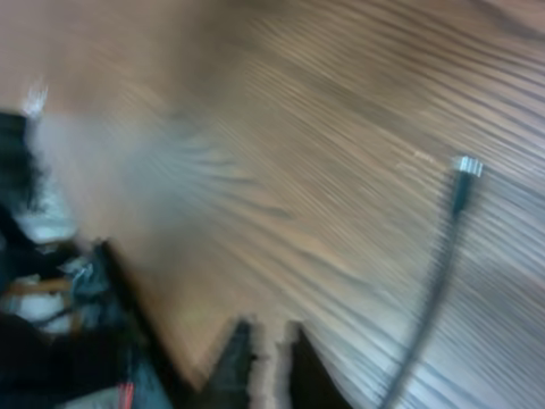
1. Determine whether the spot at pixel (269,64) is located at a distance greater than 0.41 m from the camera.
no
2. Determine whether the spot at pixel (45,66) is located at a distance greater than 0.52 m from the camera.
yes
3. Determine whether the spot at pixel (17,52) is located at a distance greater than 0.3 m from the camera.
yes
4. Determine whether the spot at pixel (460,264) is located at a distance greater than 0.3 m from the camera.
no
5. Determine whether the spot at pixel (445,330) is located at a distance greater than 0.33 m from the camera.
no
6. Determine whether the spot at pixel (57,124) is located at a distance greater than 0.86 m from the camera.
no
